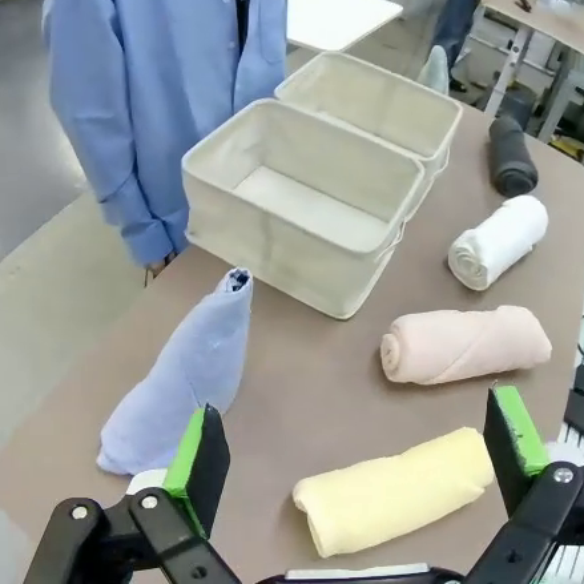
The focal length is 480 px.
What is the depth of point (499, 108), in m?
2.35
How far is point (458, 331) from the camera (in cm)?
57.2
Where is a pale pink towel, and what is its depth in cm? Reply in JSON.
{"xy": [434, 347], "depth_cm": 55.8}
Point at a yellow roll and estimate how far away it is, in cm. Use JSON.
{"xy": [369, 503], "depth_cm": 43.5}
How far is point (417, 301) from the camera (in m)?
0.69
